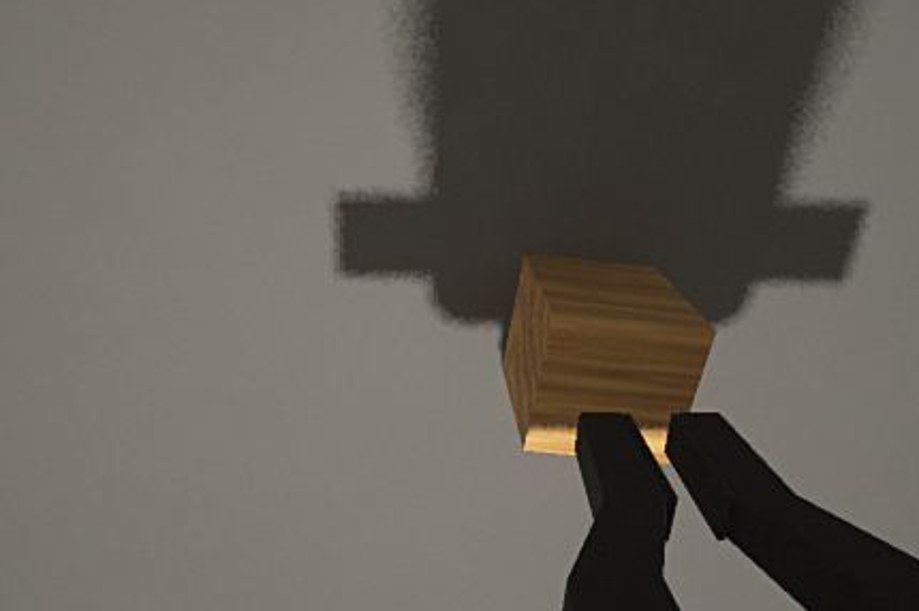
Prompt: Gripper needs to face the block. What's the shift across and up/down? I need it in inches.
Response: Left: 0.3 in and up: 0.5 in.

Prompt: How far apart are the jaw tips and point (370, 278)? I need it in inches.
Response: About 2.9 in.

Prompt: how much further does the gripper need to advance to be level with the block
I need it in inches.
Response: About 0.4 in.

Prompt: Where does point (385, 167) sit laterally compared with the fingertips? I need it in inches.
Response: Left: 2.1 in.

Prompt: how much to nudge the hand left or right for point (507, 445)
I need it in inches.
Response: Left: 0.7 in.

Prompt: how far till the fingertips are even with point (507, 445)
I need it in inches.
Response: About 1.7 in.

